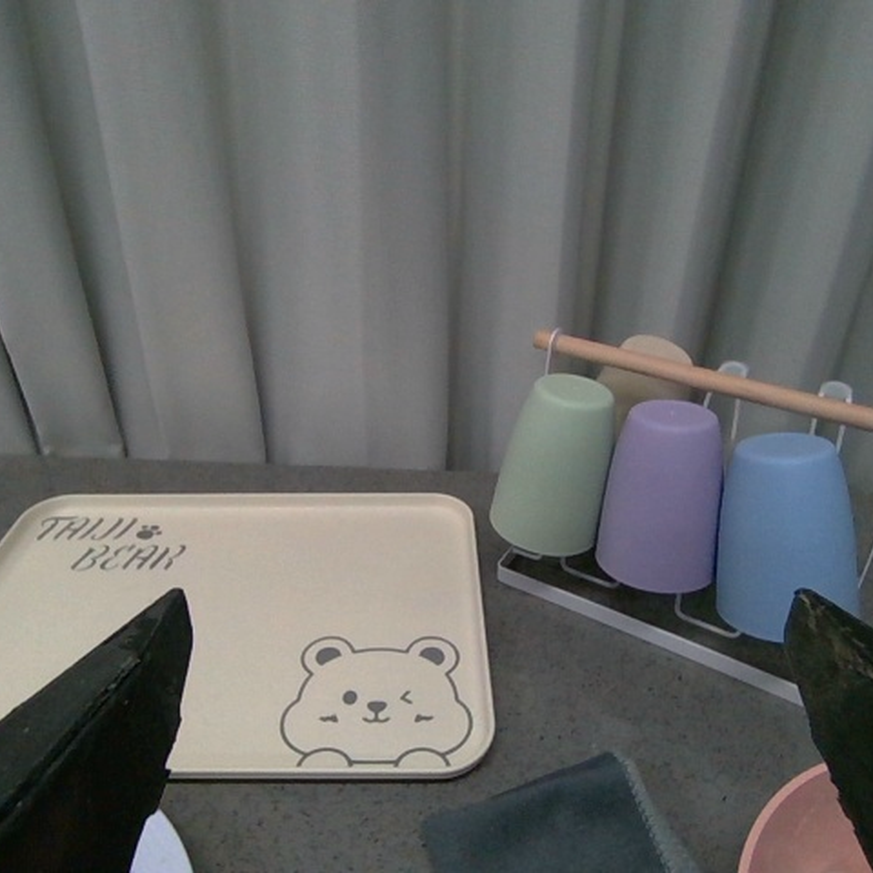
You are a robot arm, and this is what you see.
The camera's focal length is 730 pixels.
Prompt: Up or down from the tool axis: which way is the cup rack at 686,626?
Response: down

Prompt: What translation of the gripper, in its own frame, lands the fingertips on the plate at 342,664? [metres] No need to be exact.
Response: 0.06 metres left, 0.29 metres down, 0.26 metres forward

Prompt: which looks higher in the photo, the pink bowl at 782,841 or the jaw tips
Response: the jaw tips

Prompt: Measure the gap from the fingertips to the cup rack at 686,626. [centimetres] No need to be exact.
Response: 44 centimetres

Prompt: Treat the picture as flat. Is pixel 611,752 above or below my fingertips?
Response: below

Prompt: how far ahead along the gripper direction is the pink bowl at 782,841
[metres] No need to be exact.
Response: 0.10 metres

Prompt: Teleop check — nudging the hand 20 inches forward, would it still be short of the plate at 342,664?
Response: no

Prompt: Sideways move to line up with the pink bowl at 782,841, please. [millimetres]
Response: 143 millimetres right

